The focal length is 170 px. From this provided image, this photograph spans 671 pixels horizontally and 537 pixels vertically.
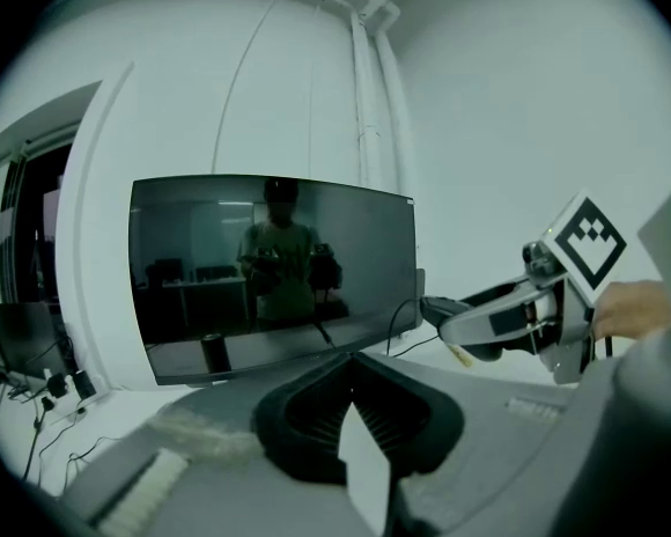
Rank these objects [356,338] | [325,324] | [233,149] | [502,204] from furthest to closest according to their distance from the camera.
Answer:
[502,204] > [233,149] > [356,338] > [325,324]

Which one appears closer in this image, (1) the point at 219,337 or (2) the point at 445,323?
(2) the point at 445,323

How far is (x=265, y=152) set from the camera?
471mm

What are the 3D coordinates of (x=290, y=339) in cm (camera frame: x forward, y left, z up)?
(31.5, 8.5, -13.5)

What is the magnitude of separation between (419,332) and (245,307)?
0.61 meters

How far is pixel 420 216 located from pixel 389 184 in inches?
7.58

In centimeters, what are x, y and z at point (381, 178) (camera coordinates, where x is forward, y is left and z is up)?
(55.1, -15.7, 31.3)

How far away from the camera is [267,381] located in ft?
0.22

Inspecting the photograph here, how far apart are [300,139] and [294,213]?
40.9 centimetres

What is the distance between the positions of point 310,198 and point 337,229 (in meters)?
0.08

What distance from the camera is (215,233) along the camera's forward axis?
0.25 m

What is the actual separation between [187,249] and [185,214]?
57 mm

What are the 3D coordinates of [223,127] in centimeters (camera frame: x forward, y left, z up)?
(40.3, 35.6, 43.5)

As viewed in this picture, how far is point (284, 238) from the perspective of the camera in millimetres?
299

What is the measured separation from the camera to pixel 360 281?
14.50 inches

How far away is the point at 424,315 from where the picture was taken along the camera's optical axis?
17.7 centimetres

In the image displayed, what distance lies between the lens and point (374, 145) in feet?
1.76

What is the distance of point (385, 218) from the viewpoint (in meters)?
0.39

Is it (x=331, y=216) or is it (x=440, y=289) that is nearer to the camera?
(x=331, y=216)

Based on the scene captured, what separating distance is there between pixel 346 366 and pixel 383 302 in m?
0.32

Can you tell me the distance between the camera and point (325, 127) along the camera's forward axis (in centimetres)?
54.9

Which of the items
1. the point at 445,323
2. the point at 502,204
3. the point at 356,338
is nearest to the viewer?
the point at 445,323

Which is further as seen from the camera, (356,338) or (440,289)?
(440,289)
